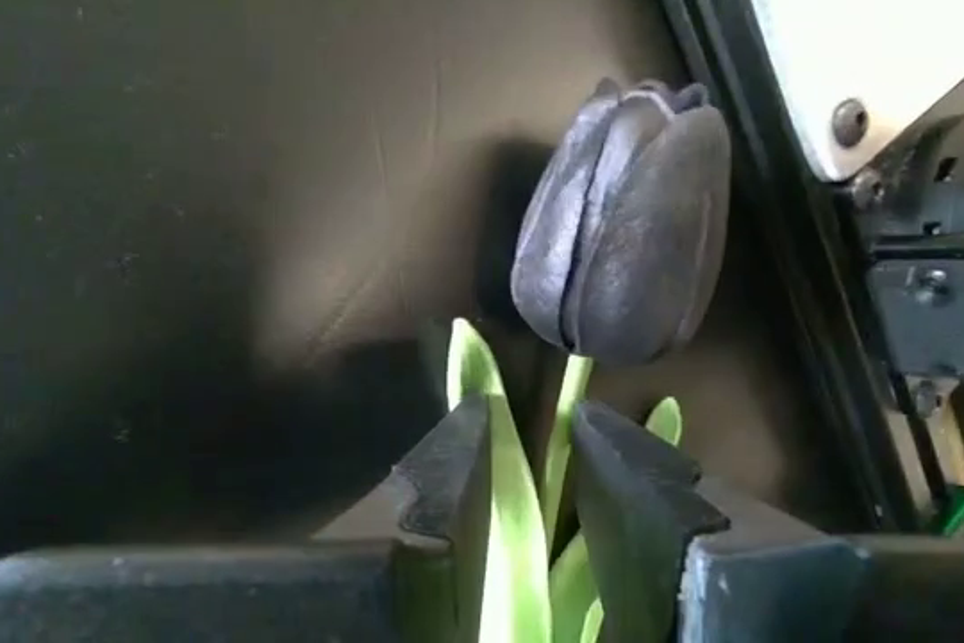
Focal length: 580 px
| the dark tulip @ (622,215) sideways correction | right: 10 mm |
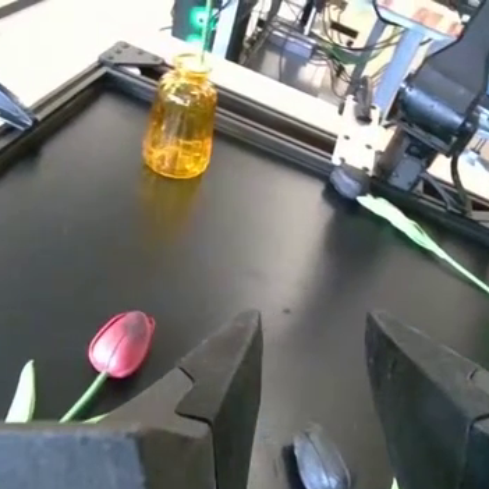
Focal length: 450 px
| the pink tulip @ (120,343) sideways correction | left: 111 mm |
